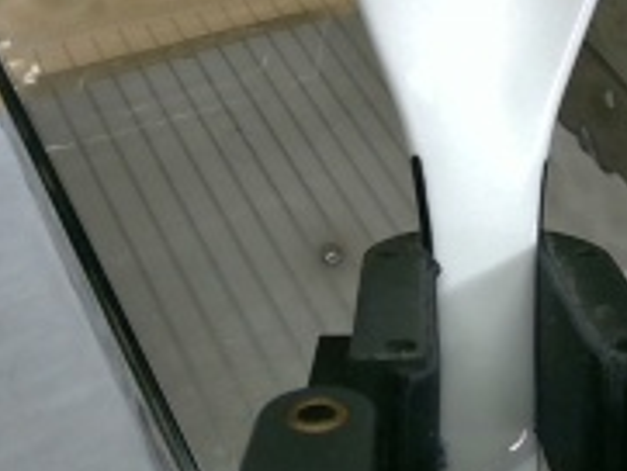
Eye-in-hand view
Checking: how far is the spot at pixel column 15, row 337 from my camera right now?
227 mm.

Checking: how far is the spot at pixel column 174, row 185 from my camera right now?
259 mm.

Checking: how far is the spot at pixel column 147, row 60 from my camera right now?
286 mm.

Checking: how far is the spot at pixel column 275, row 102 from my camera right now?
284 mm.

Checking: how far is the spot at pixel column 344, row 289 from my camera right now?
246 mm.

Checking: how far is the spot at pixel column 476, row 199 from my camera right now?
86 mm.

Distance of the spot at pixel column 43, row 299 from the lens?
235 mm.

